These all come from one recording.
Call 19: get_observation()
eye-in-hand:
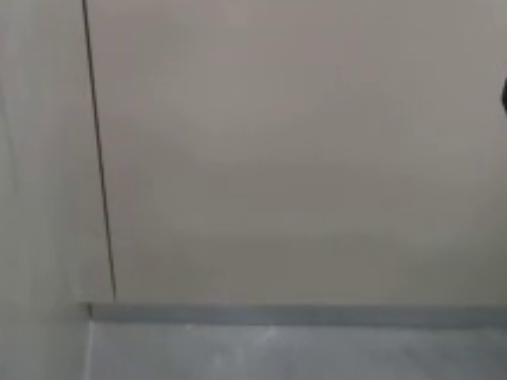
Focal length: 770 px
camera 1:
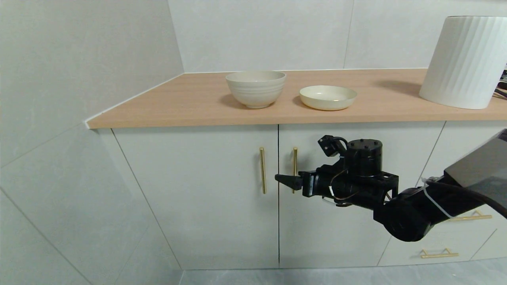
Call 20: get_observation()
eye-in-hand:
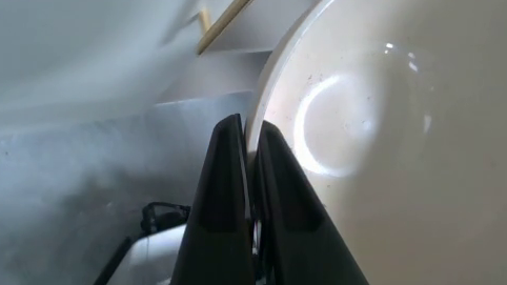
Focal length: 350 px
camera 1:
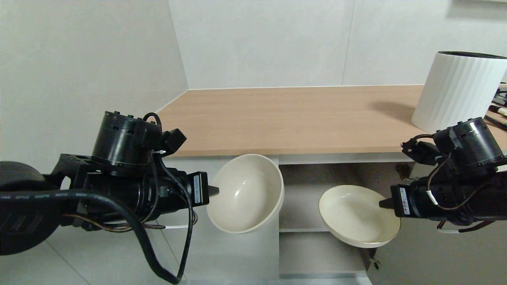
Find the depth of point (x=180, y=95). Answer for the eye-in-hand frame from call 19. Measured from the camera, point (x=180, y=95) is 53 centimeters away.
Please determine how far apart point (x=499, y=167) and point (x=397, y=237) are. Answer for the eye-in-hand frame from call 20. The segment joining point (x=499, y=167) and point (x=397, y=237) has a length of 5 centimeters.
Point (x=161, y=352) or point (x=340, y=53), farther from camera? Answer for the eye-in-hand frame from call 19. Out of point (x=161, y=352) and point (x=340, y=53), the one further from the camera is point (x=161, y=352).
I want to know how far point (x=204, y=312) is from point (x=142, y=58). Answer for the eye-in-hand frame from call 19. Measured in 3D, the distance from point (x=204, y=312) to point (x=142, y=58) is 37 centimeters.
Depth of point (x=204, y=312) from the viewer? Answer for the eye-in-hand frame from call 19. Point (x=204, y=312) is at a depth of 81 centimeters.
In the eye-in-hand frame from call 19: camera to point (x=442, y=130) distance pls The range from the camera to point (x=442, y=130) is 58 centimeters.
